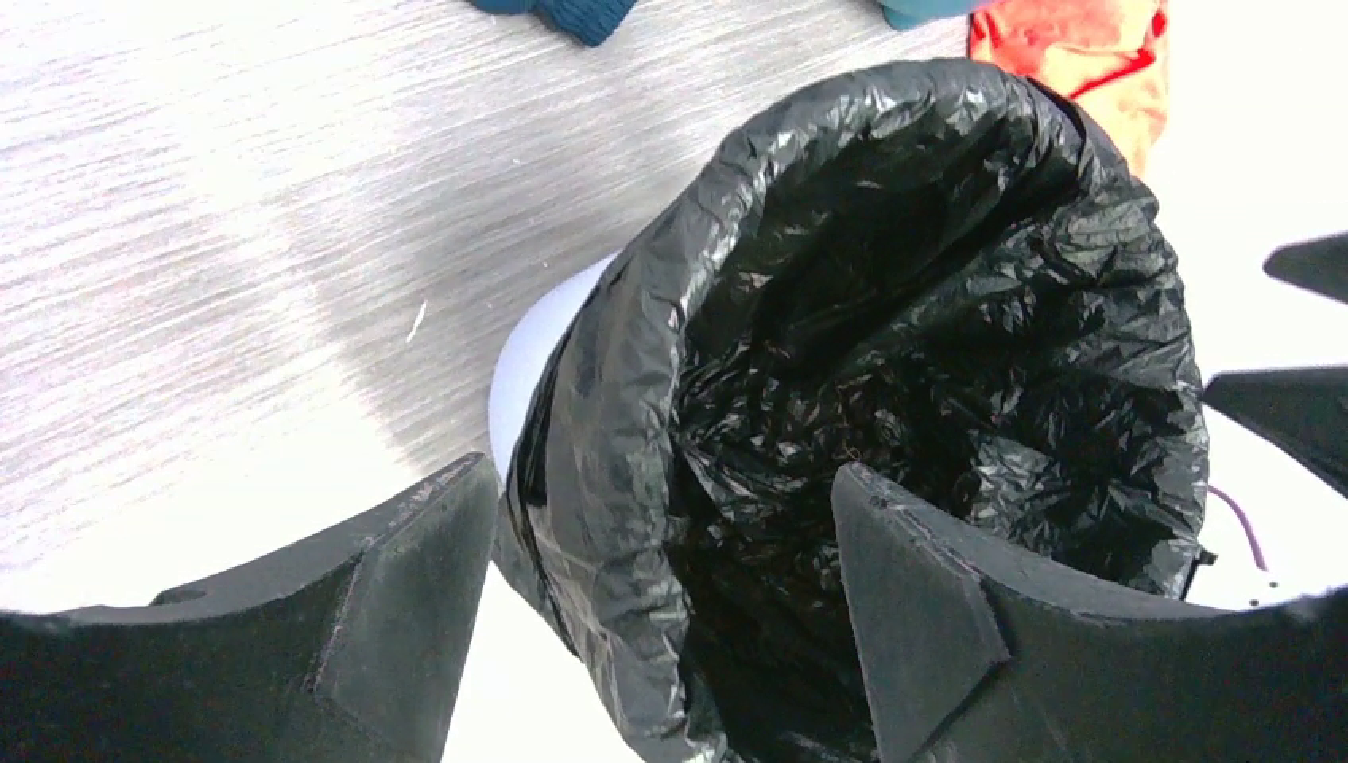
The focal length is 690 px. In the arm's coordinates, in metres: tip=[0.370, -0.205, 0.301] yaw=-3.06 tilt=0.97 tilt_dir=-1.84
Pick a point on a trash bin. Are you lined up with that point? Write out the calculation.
Trash bin: pixel (890, 302)
Where the gripper would land if lowered straight down: (635, 462)
Offset right in the picture ≈ 0.191 m
Offset up in the picture ≈ 0.063 m
Picture right, in the arm's axes = (cos(yaw), sin(yaw)) = (cos(-3.06), sin(-3.06)) = (-0.997, -0.082)
Picture up, in the arm's axes = (-sin(yaw), cos(yaw)) = (0.082, -0.997)
Move = offset right × picture right + offset up × picture up = 0.191 × (-0.997, -0.082) + 0.063 × (0.082, -0.997) = (-0.185, -0.078) m
Goal = tip + move = (0.370, -0.205) + (-0.185, -0.078) = (0.185, -0.283) m
Distance to move = √((-0.185)² + (-0.078)²) = 0.201 m
Lined up (within 0.02 m)? 0.201 ≥ 0.02, so no
